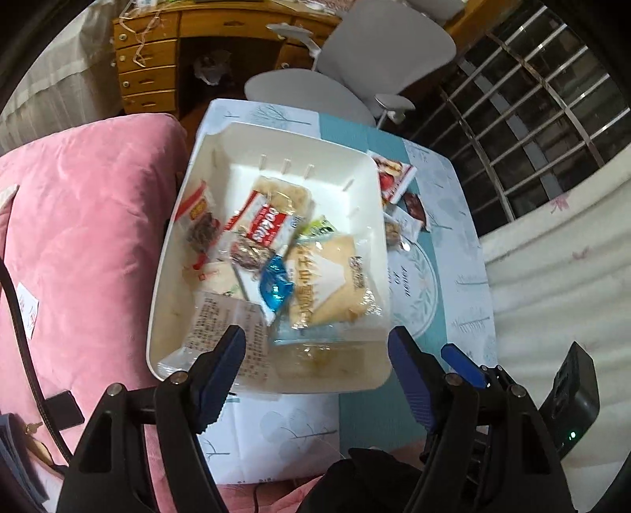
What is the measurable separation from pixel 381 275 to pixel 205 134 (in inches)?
11.02

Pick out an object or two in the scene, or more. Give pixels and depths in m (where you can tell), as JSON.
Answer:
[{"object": "pink quilt", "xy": [79, 221]}, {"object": "white plastic bin", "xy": [276, 134], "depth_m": 0.295}, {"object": "barred window", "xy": [532, 118]}, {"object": "blue candy", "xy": [276, 286], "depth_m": 0.259}, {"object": "clear-wrapped pastry", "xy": [323, 355]}, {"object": "large pale bread pack", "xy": [327, 280], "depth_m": 0.271}]

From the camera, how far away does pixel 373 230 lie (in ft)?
1.006

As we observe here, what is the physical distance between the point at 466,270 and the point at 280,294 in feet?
1.411

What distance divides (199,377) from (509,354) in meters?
0.636

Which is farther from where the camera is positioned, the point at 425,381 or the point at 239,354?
the point at 239,354

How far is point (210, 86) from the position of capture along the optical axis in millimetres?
1085

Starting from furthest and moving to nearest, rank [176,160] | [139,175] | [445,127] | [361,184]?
[445,127] → [176,160] → [139,175] → [361,184]

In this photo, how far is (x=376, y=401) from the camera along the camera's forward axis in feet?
1.019

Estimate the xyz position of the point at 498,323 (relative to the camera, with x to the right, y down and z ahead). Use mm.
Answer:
(463, 139, 467)

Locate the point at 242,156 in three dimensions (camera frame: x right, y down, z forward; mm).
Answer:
(-109, -170, 330)

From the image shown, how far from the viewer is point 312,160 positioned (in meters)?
0.343

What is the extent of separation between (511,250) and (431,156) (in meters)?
0.329

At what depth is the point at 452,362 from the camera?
0.188 m

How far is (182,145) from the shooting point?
22.22 inches

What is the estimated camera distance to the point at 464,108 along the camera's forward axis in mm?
637

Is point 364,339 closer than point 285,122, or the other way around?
point 364,339

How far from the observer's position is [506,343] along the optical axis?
1.408 ft
